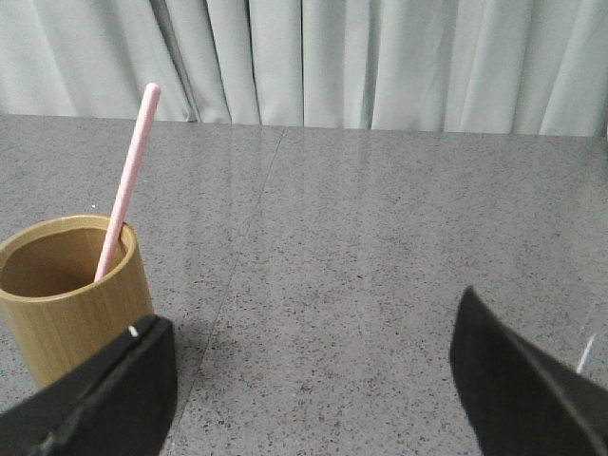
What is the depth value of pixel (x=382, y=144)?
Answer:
Roughly 701mm.
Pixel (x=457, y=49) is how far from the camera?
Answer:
Roughly 682mm.
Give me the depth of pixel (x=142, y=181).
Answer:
Roughly 611mm.
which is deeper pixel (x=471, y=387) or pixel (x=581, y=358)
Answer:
Pixel (x=581, y=358).
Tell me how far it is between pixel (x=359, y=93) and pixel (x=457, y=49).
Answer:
Roughly 152mm.
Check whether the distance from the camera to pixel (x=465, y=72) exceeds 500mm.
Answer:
Yes.
